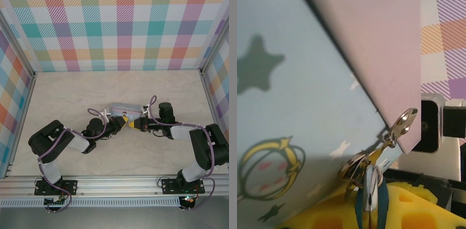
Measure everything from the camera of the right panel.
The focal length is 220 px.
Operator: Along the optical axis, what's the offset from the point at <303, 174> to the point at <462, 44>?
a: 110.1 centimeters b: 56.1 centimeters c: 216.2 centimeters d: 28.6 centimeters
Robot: b
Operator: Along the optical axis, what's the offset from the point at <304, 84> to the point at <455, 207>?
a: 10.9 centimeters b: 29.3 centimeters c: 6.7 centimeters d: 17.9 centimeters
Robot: a
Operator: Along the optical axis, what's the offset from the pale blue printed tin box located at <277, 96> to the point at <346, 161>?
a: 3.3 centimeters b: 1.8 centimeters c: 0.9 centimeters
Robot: a
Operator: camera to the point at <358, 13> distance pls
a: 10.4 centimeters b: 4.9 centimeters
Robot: b
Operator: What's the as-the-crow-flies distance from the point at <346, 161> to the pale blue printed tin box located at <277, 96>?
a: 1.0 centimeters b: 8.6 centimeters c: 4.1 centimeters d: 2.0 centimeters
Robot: c
